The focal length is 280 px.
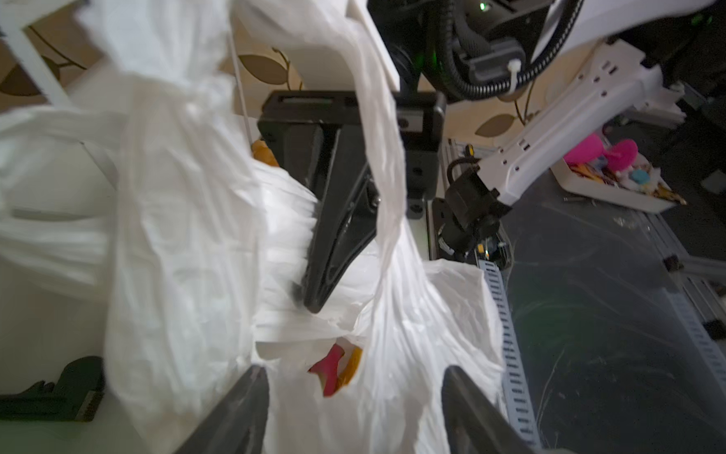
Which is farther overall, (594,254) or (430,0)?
(594,254)

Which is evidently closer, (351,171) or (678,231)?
(351,171)

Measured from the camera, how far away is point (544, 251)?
0.55 m

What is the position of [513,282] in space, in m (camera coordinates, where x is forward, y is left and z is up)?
(0.498, -0.268, -0.093)

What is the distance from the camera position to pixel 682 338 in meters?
0.49

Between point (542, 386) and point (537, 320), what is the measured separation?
0.10 meters

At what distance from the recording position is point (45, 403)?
293 millimetres

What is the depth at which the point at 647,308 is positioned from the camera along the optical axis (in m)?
0.52

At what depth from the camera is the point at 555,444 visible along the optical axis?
366 millimetres

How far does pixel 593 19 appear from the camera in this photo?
0.22 metres

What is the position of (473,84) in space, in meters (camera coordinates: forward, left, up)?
(0.184, -0.073, 0.088)

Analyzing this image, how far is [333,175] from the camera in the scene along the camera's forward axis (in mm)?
123

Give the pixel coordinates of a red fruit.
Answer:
[333, 369]

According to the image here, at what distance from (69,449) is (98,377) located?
0.07 m

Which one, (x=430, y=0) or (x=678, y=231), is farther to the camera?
(x=678, y=231)

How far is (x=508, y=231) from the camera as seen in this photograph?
1.855 ft

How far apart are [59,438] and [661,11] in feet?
2.31

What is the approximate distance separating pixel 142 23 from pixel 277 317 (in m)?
0.10
